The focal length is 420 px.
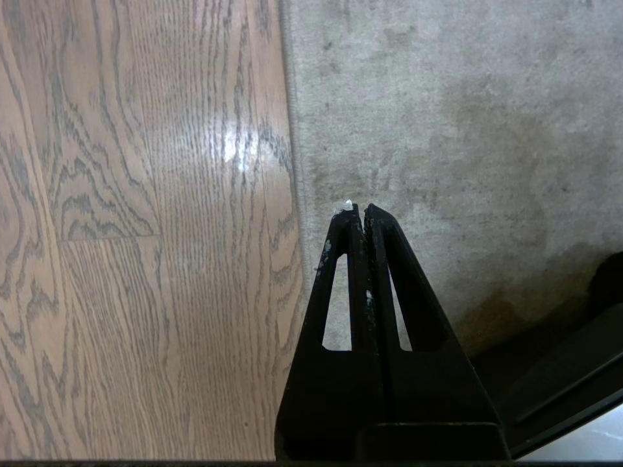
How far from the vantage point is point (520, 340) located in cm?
50.6

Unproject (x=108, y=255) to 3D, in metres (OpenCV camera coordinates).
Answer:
(-0.238, 0.026, 0.511)

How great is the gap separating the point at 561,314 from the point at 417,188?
0.235m

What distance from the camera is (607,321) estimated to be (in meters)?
0.320

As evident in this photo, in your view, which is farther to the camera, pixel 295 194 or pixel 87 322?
pixel 87 322

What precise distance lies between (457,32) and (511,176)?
0.162 metres

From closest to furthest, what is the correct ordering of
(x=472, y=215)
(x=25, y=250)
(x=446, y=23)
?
(x=446, y=23), (x=472, y=215), (x=25, y=250)

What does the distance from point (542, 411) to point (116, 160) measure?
47.2 centimetres

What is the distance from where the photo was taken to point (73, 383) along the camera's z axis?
0.562 m

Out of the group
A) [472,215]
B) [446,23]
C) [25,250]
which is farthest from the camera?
[25,250]

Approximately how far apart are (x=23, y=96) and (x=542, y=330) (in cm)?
64.5

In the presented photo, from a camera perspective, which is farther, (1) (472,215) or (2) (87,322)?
(2) (87,322)

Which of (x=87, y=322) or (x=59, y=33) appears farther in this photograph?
(x=87, y=322)

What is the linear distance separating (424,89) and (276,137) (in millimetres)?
165

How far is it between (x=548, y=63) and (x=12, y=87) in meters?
0.567

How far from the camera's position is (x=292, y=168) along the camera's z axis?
0.476 meters

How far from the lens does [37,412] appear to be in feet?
1.889

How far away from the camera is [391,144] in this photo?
46.2 cm

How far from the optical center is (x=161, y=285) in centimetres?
51.6

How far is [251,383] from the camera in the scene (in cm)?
54.3

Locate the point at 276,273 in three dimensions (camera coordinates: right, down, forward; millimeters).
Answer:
(-40, 47, 505)

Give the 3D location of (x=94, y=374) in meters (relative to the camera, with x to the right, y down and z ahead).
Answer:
(-0.277, 0.181, 0.555)

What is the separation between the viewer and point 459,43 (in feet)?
1.428
